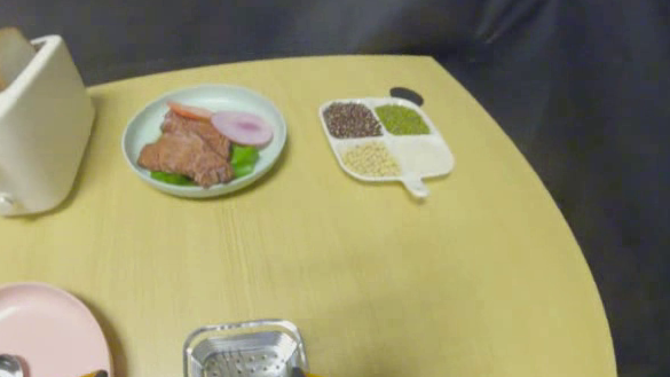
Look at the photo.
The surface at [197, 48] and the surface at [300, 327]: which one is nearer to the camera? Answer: The closer one is the surface at [300, 327].
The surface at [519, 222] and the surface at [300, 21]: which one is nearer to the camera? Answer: The closer one is the surface at [519, 222].
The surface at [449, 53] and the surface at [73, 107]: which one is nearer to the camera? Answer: The closer one is the surface at [73, 107].
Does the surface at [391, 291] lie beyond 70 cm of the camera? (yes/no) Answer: No
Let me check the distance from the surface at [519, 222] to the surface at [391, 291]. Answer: Roughly 22.4 cm.
